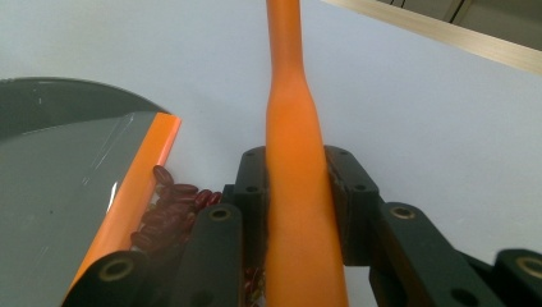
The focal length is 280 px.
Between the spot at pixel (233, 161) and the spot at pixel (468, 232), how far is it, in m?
About 0.144 metres.
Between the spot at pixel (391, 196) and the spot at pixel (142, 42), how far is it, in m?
About 0.254 metres.
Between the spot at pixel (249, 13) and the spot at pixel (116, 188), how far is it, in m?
About 0.238 metres.
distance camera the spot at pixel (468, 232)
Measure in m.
About 0.156 metres.
